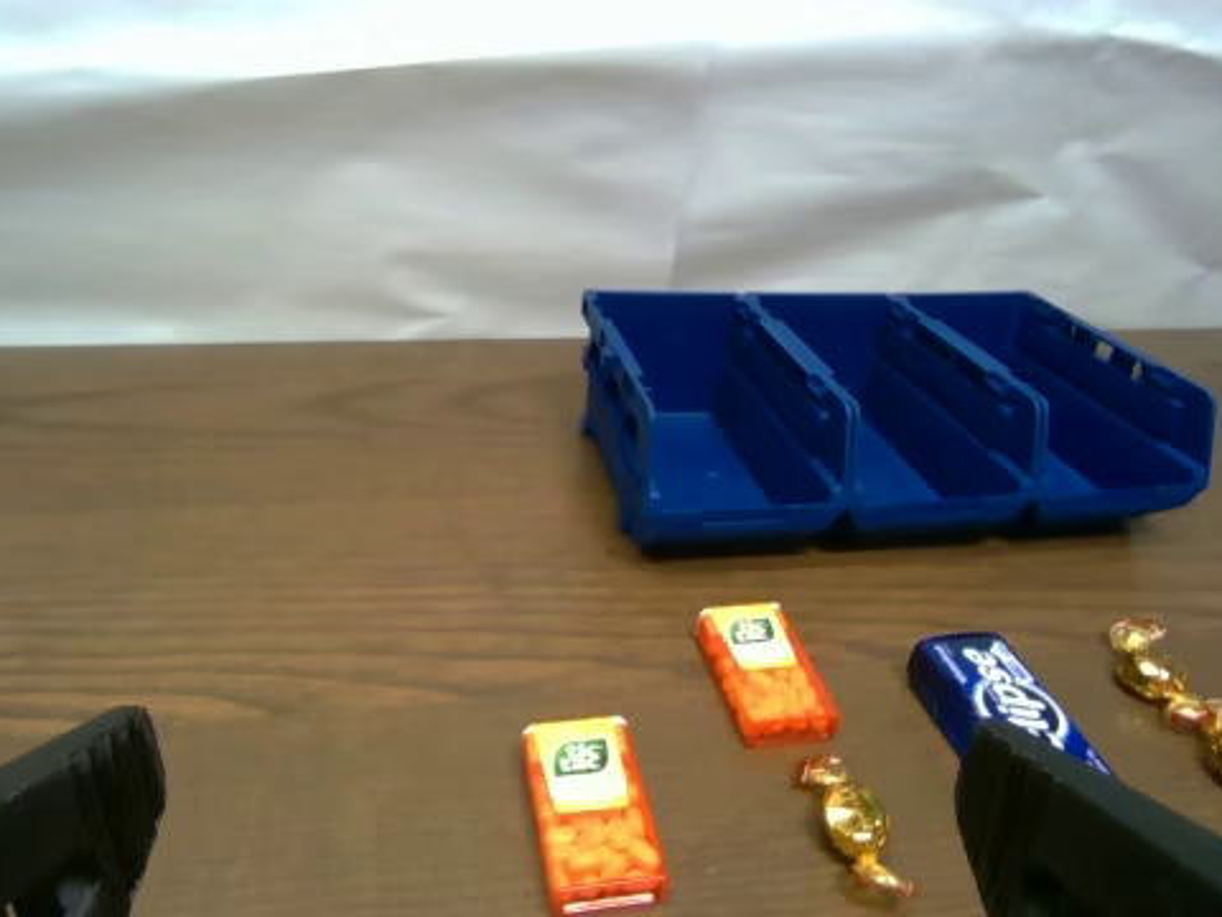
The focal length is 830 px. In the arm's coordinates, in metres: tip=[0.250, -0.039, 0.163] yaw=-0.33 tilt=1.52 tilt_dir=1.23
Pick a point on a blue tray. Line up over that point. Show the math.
Blue tray: at (800, 416)
Where the gripper would land: below the picture
Error right in the picture ≈ 0.118 m
Error up in the picture ≈ 0.318 m
Picture right, in the arm's axes = (cos(yaw), sin(yaw)) = (cos(-0.33), sin(-0.33)) = (0.946, -0.324)
Picture up, in the arm's axes = (-sin(yaw), cos(yaw)) = (0.324, 0.946)
Move = error right × picture right + error up × picture up = 0.118 × (0.946, -0.324) + 0.318 × (0.324, 0.946) = (0.215, 0.263) m
New position = tip + move = (0.250, -0.039) + (0.215, 0.263) = (0.465, 0.224) m
Length of the move = √(0.215² + 0.263²) = 0.340 m
Lined up to begin with (within 0.02 m)? 0.340 ≥ 0.02, so no
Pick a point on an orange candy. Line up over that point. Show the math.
Orange candy: at (782, 711)
Where the gripper would land: below the picture
Error right in the picture ≈ 0.091 m
Error up in the picture ≈ 0.166 m
Picture right, in the arm's axes = (cos(yaw), sin(yaw)) = (cos(-0.33), sin(-0.33)) = (0.946, -0.324)
Picture up, in the arm's axes = (-sin(yaw), cos(yaw)) = (0.324, 0.946)
Move = error right × picture right + error up × picture up = 0.091 × (0.946, -0.324) + 0.166 × (0.324, 0.946) = (0.140, 0.128) m
New position = tip + move = (0.250, -0.039) + (0.140, 0.128) = (0.390, 0.089) m
Length of the move = √(0.140² + 0.128²) = 0.190 m
Lined up to begin with (within 0.02 m)? 0.190 ≥ 0.02, so no
